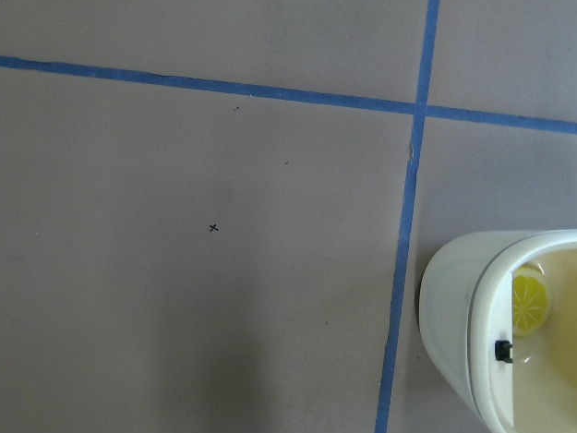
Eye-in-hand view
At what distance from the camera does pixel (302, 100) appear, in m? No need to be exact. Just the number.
0.38

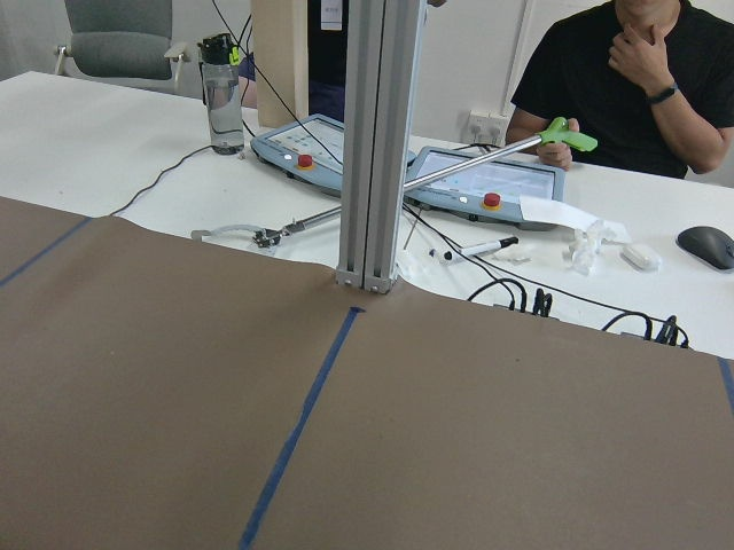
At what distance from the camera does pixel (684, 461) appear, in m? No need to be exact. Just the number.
0.47

